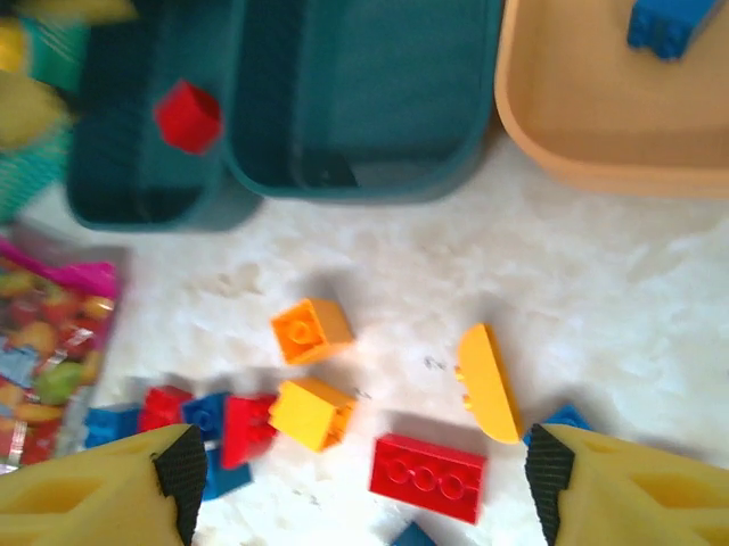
Operator: Gripper-to-blue brick at pixel (221, 482) alignment offset, please.
Robot: 9.6 centimeters left, 18.0 centimeters down
Operator: how far ahead of the gripper tips is the red lego at pixel (431, 477) along its axis
Robot: ~11.0 centimeters
Operator: Give the horizontal offset in the image from the fingertips to the red lego at pixel (431, 477).
Robot: 3.8 centimeters right
Operator: Tell me the along-axis distance from the gripper's tips to the blue brick at pixel (221, 482).
Robot: ~14.0 centimeters
Operator: Need the vertical delta between the gripper's pointing axis and the red lego at pixel (431, 477) in gripper coordinates.
Robot: 14.0 centimeters down
